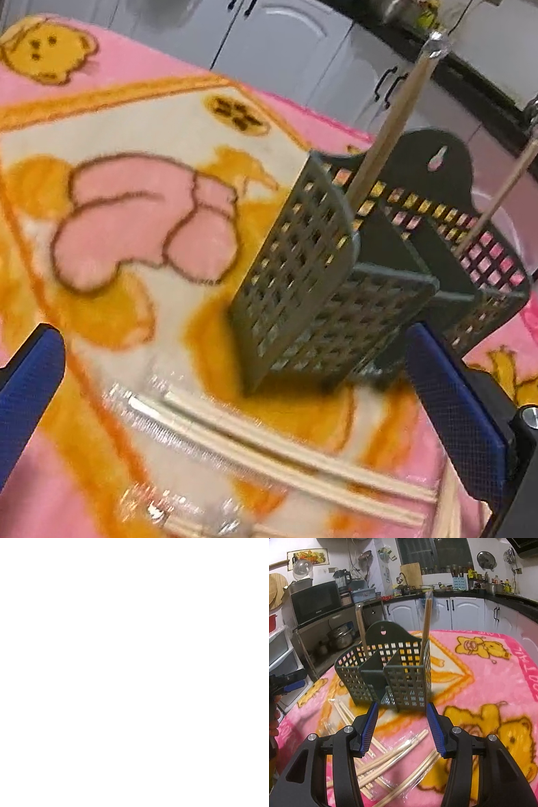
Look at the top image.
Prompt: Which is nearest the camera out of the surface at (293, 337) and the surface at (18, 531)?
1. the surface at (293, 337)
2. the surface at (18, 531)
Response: 2

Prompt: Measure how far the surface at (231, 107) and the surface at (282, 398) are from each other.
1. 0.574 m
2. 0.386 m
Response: 2

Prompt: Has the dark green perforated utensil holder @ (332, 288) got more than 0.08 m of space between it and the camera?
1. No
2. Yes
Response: 2

